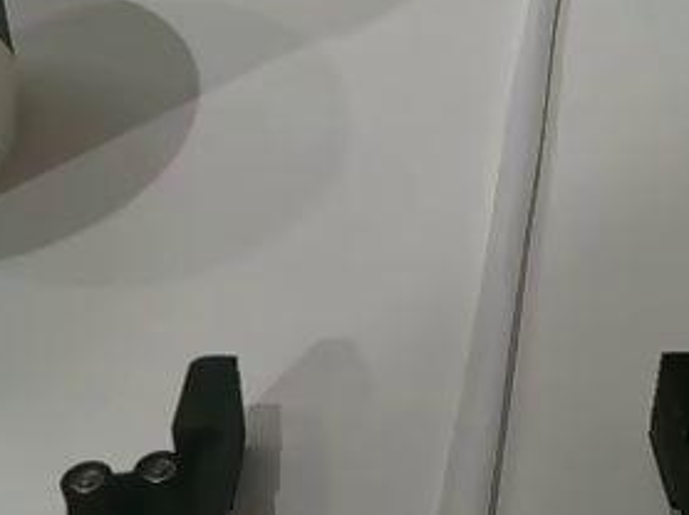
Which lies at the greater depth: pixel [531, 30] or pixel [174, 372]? Pixel [531, 30]
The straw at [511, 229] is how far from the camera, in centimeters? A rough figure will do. 21 cm
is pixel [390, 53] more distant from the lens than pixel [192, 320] Yes
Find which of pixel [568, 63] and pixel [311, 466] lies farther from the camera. Pixel [568, 63]
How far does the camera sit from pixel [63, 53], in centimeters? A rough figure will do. 25 cm
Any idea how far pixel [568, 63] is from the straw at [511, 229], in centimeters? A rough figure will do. 6 cm
